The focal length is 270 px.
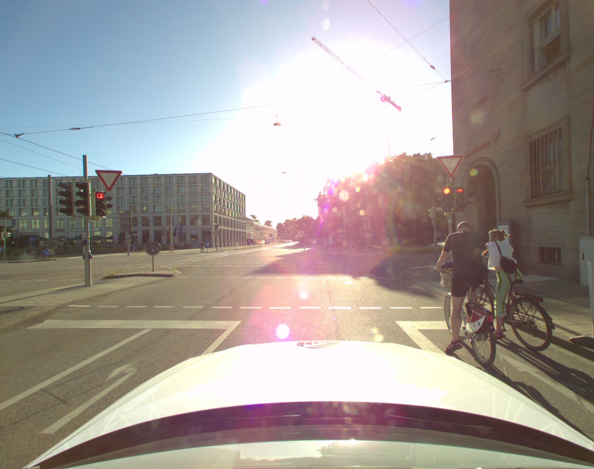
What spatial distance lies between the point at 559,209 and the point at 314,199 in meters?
45.4

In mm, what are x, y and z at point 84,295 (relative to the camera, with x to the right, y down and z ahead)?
(-6028, 1717, 8023)

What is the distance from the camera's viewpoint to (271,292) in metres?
8.06

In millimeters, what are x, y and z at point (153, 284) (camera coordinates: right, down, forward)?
(-5081, 1783, 9902)

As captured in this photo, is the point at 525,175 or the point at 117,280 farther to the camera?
the point at 117,280

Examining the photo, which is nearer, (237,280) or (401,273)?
(237,280)

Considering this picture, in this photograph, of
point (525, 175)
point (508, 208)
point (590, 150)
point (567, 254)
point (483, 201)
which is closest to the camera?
point (590, 150)

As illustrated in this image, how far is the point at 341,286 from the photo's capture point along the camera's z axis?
8939 millimetres

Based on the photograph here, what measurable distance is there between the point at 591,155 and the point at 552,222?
2104mm

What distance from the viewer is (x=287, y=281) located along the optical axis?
10.4 meters

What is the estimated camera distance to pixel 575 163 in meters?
7.16

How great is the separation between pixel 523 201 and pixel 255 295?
32.2 feet

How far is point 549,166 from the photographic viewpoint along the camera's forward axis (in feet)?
27.4

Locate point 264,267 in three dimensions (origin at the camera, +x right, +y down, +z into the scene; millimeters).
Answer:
(-1834, 1903, 15656)

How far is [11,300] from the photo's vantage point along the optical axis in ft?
25.1

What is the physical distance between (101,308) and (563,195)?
42.2 ft

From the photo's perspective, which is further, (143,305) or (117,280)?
(117,280)

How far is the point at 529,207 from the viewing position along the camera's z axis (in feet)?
29.0

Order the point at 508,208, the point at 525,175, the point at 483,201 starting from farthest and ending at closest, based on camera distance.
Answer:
the point at 483,201
the point at 508,208
the point at 525,175

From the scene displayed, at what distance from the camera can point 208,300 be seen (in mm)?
7151

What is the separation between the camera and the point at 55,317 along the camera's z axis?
19.4ft

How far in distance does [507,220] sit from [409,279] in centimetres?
415

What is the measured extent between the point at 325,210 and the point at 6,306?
42709 millimetres
